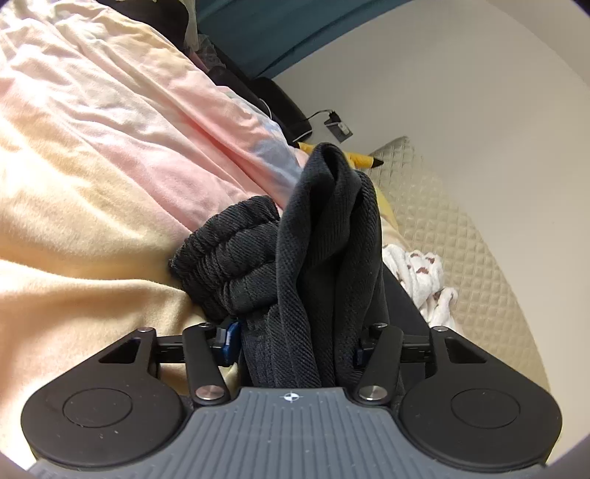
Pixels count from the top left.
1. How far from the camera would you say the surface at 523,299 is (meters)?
0.876 m
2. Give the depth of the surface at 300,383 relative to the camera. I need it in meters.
0.097 m
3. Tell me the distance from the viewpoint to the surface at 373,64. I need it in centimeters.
131.4 cm
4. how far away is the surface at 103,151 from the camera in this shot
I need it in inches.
5.3 in
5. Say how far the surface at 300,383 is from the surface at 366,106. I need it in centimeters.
151.0 cm
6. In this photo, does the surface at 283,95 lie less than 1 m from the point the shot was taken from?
No
